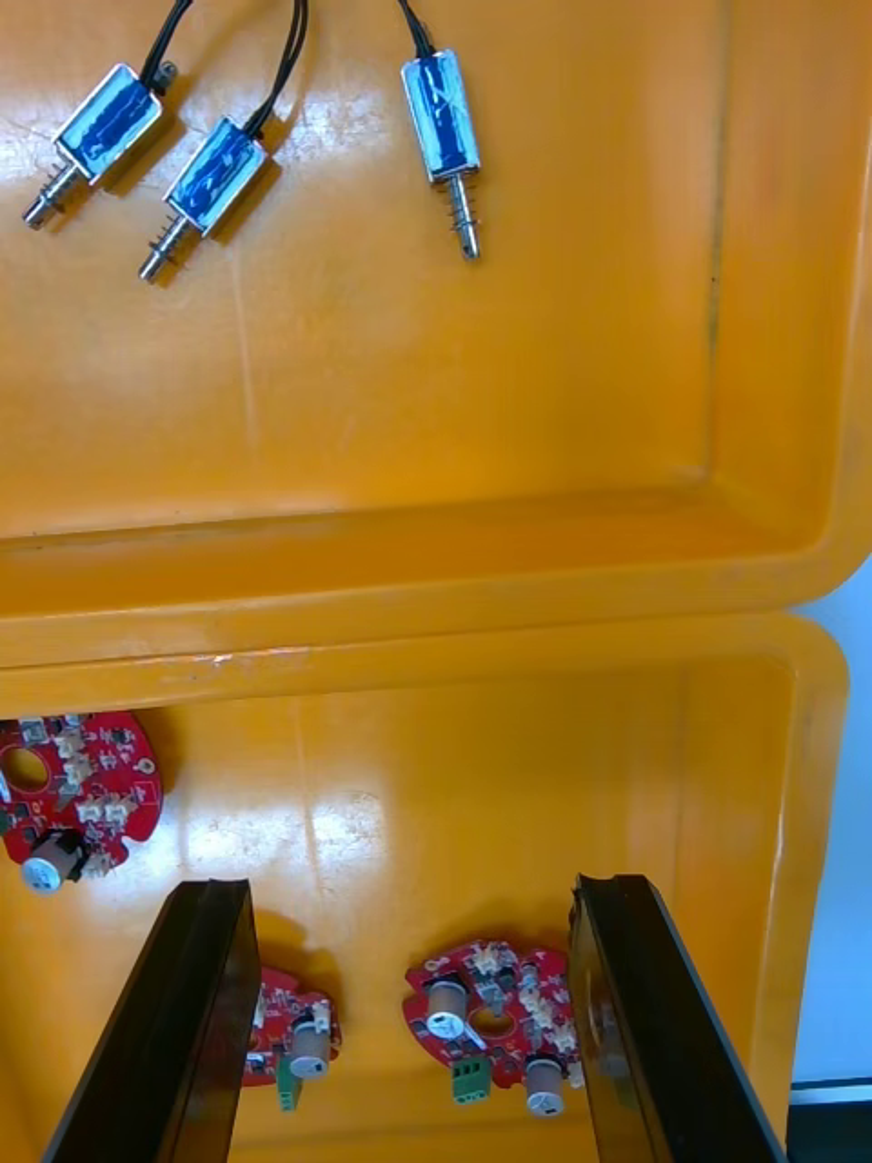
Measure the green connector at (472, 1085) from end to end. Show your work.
Physical size: about 1.8 cm
Opposite edges: (472, 1058), (472, 1102)
Apparent size = 1102 - 1058 = 44 px
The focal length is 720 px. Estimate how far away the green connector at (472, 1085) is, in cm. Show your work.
Depth = focal length * physical size / apparent size = 720 * 1.8 / 44 = 29.5 cm
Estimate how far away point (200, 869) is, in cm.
28.0
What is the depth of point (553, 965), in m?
0.28
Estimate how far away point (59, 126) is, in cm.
20.2
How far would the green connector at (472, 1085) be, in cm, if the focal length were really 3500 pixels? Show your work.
Depth = focal length * physical size / apparent size = 3500 * 1.8 / 44 = 143.2 cm
